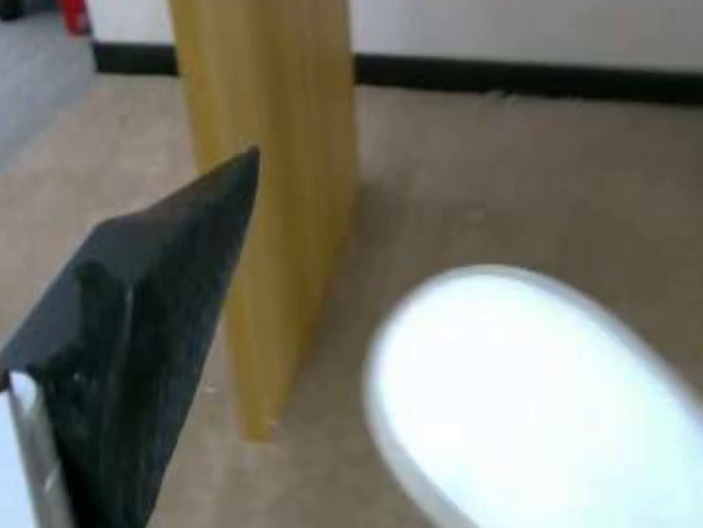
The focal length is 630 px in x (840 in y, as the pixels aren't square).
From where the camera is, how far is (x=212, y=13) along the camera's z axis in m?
0.511

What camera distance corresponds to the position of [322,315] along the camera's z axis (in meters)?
0.796

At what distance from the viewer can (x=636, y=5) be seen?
100.9 cm

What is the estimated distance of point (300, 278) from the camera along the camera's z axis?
75.0cm

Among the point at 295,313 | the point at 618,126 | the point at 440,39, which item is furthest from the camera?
the point at 440,39

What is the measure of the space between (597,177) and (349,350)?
443 mm

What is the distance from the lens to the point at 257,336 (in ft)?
2.153

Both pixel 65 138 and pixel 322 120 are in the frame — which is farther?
pixel 65 138

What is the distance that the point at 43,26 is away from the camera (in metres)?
1.461

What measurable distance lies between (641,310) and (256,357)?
0.450 m

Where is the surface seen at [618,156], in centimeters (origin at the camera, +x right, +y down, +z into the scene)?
(42.2, -12.6, 95.3)

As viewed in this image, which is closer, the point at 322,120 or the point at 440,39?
the point at 322,120

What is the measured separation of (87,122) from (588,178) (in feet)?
2.769

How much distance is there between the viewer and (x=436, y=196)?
93.4cm

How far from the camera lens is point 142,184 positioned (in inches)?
40.30

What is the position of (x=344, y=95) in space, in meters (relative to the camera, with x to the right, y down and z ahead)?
(-0.007, -0.174, 0.875)

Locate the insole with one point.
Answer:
(562, 431)

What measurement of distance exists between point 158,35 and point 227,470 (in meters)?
0.811
